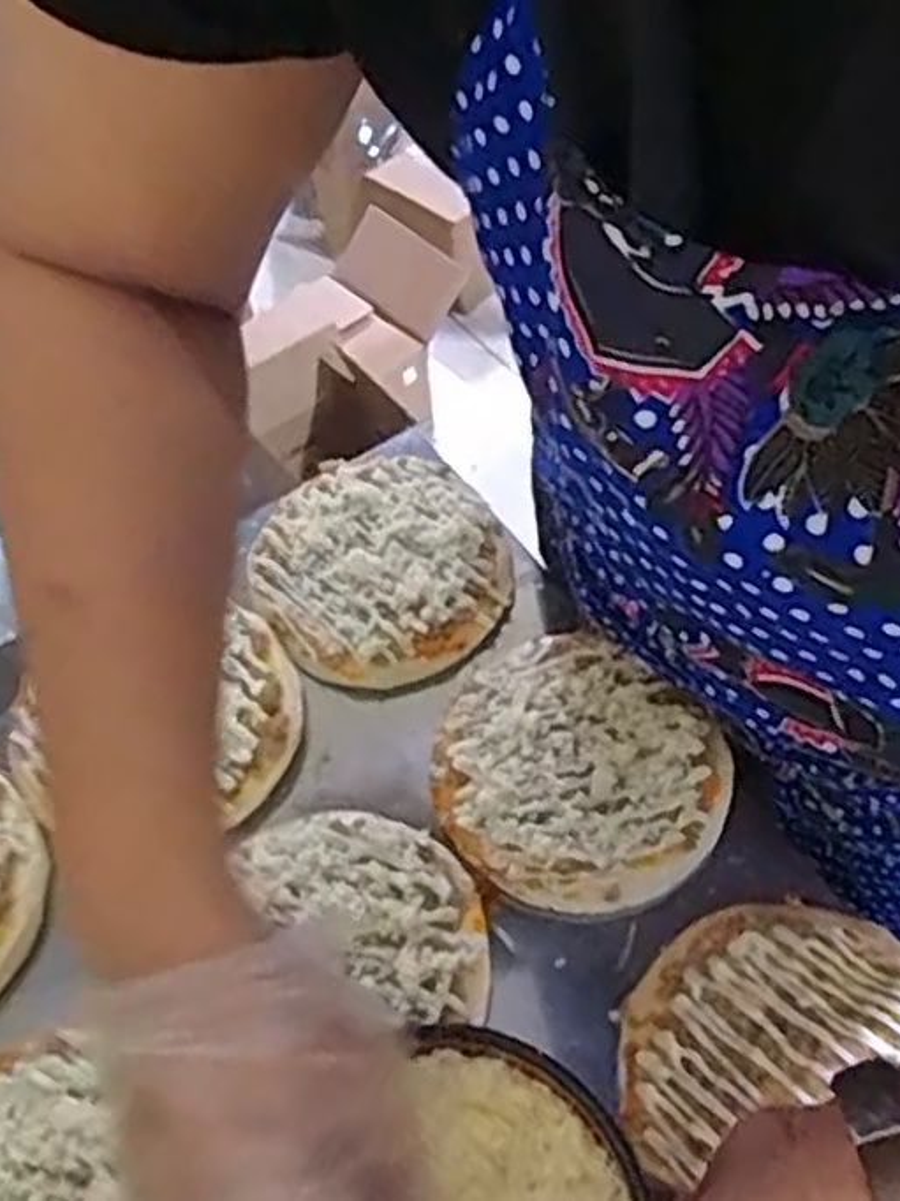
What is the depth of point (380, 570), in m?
0.630
